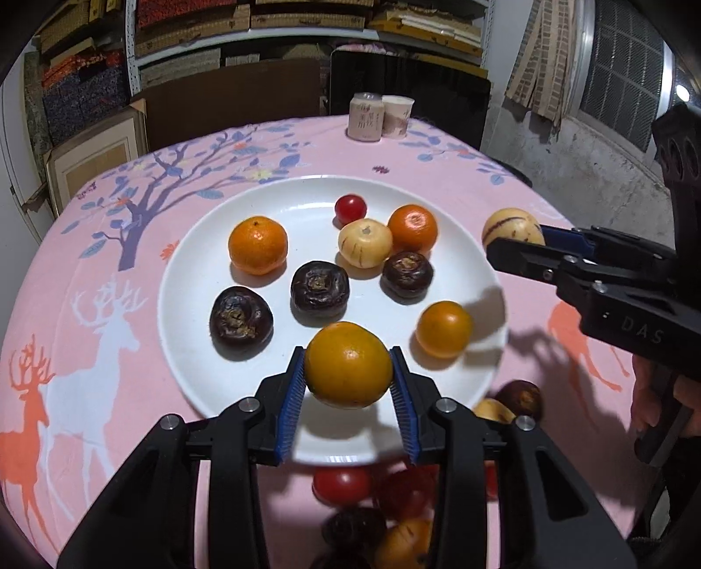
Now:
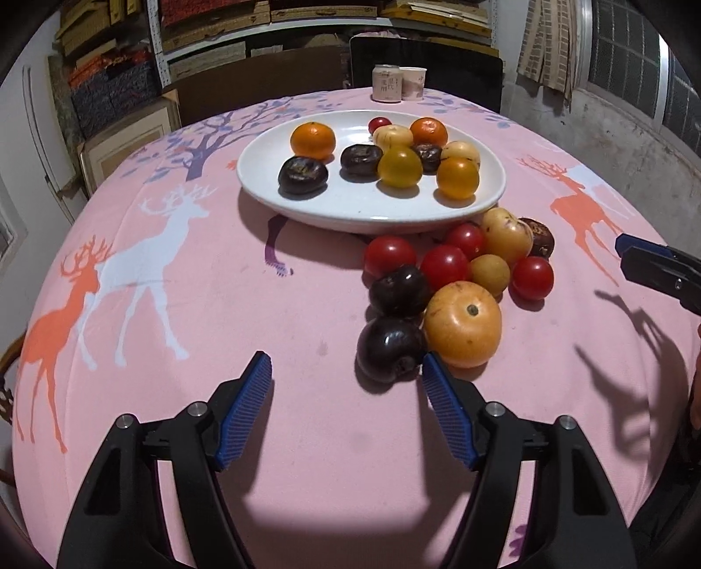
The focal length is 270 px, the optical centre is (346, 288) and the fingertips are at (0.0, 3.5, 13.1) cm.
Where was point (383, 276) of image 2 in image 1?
[335, 514]
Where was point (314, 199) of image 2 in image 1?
[255, 360]
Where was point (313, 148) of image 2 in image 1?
[256, 263]
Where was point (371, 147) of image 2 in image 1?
[332, 271]
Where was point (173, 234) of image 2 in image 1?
[106, 372]
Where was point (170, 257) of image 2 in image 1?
[107, 410]
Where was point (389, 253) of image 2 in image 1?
[342, 485]
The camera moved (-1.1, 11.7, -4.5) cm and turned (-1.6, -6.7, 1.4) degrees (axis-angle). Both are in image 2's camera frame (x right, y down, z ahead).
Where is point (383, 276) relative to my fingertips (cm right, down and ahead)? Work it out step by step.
Same point in image 1: (335, 514)
Lens distortion: too large to triangulate
Estimated depth ≈ 14.0 cm
Right of the camera = (x - centre x) · depth / focal length = (383 - 346) · 14.0 / 270 = 1.9 cm
Down from the camera = (y - centre y) · depth / focal length = (276 - 288) · 14.0 / 270 = -0.6 cm
From the fingertips = (right, down, depth) - fingertips = (1.9, -0.6, 14.0) - (0.0, 3.5, 13.1) = (1.9, -4.1, 0.9) cm
Between the fingers? no
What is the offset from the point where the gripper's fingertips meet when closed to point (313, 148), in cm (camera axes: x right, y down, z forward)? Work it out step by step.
Same point in image 1: (256, 263)
Lens distortion: too large to triangulate
Estimated depth ≈ 24.0 cm
Right of the camera ≈ -3.2 cm
Down from the camera ≈ -13.9 cm
From the fingertips = (right, down, depth) - fingertips = (-3.2, -13.9, 24.0) - (0.0, 3.5, 13.1) = (-3.2, -17.4, 10.9) cm
Between the fingers? no
